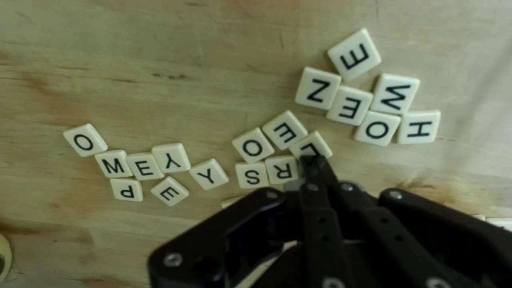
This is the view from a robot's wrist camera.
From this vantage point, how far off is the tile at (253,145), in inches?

The depth is 7 in.

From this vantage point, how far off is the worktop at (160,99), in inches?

The depth is 6 in.

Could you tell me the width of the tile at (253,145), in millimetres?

19 mm, roughly.

